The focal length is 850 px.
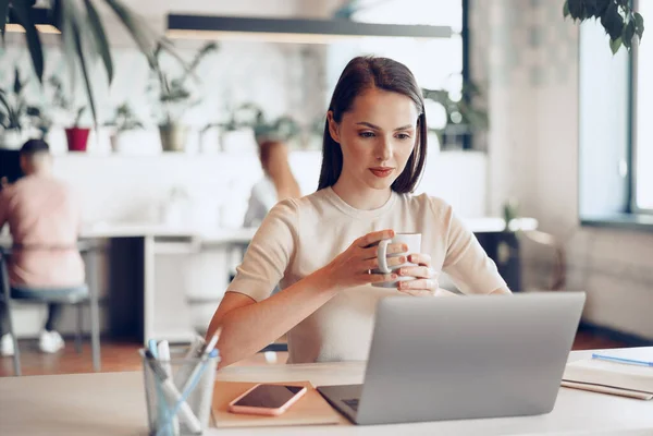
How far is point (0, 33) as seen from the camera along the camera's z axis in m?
1.39

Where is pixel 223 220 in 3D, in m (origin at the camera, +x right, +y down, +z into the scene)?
(-0.65, 0.02, 5.39)

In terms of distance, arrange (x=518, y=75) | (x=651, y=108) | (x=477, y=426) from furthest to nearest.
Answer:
1. (x=518, y=75)
2. (x=651, y=108)
3. (x=477, y=426)

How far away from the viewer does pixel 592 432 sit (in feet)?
3.59

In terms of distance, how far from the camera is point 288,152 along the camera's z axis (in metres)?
5.25

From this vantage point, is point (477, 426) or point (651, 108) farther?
point (651, 108)

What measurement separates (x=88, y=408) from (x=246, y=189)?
4.36m

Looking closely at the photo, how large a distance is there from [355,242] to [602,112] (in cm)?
436

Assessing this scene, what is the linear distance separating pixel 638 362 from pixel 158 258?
155 inches

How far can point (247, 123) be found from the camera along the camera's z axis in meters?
5.67

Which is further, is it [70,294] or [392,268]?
[70,294]

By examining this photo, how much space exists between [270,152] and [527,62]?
2328mm

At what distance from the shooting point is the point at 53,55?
714cm

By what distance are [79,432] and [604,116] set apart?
15.9 ft

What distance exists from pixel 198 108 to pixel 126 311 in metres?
2.91

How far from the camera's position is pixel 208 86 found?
7.80 meters

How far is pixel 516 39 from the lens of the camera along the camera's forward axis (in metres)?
6.06

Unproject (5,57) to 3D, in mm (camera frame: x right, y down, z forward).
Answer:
(-2625, -1315, 6938)

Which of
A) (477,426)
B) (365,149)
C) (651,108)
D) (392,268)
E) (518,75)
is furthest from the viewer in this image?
(518,75)

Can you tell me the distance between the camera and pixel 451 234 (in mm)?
1813

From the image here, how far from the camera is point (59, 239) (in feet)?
14.4

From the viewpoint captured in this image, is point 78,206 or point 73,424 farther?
point 78,206

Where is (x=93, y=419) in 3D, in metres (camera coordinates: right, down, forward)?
(-0.31, 0.27, 1.14)
